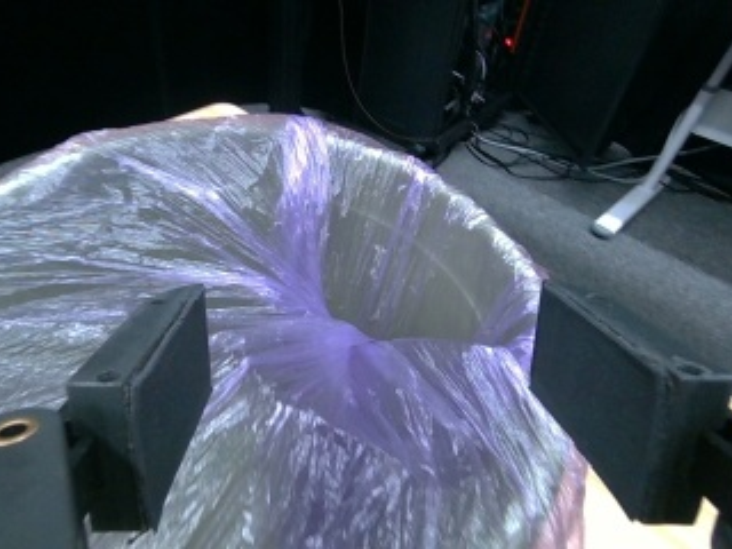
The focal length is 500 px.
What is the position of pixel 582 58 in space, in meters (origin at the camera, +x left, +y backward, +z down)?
(-0.685, -1.633, -0.689)

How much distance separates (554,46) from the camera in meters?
1.76

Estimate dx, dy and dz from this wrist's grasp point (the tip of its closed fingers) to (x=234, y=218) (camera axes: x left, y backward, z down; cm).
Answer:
(5.2, -7.8, -2.8)

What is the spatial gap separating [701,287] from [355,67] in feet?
4.00

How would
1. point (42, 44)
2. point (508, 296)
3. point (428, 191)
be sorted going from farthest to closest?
point (42, 44)
point (428, 191)
point (508, 296)

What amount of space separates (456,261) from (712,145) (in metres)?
1.99

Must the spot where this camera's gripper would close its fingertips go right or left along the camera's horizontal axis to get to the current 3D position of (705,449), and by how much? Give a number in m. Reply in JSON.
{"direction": "right", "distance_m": 0.045}

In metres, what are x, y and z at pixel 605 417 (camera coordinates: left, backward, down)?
(-0.038, -0.082, 0.023)

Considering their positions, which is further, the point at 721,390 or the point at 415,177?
the point at 415,177

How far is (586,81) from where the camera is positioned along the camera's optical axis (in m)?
1.63

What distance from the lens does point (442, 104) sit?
1634 millimetres

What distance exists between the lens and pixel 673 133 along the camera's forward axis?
1637mm

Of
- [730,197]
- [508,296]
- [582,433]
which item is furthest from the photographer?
[730,197]

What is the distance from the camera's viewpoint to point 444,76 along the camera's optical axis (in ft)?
5.12

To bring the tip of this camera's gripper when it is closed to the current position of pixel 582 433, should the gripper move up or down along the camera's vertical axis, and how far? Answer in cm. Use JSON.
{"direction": "down", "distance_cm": 2.1}

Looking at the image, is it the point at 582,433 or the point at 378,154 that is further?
the point at 378,154

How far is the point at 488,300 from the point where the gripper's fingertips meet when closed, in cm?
8.2

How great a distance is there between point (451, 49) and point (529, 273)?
152.1 cm

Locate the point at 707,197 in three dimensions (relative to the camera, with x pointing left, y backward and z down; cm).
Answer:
(-119.7, -183.3, -26.9)

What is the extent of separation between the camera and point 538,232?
1.59m

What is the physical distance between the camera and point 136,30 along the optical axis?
1.33 meters

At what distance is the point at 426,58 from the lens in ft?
4.99

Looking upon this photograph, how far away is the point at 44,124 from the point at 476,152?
1.43 metres

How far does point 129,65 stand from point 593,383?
160.1 centimetres

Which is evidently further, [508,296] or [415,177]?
[415,177]

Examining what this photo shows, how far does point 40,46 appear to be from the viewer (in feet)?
3.83

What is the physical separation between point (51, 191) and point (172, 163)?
0.05 m
